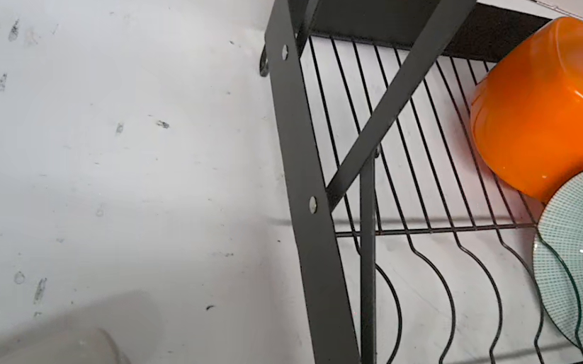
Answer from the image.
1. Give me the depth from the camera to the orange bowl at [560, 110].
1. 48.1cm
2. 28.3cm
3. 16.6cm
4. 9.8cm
2.
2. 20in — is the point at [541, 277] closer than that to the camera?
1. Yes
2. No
1.
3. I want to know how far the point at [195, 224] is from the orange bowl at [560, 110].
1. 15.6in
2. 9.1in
2.
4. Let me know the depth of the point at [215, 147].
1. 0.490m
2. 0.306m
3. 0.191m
2.
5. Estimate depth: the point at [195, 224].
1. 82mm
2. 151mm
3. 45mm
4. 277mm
4.
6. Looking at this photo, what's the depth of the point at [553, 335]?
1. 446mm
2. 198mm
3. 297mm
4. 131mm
3.
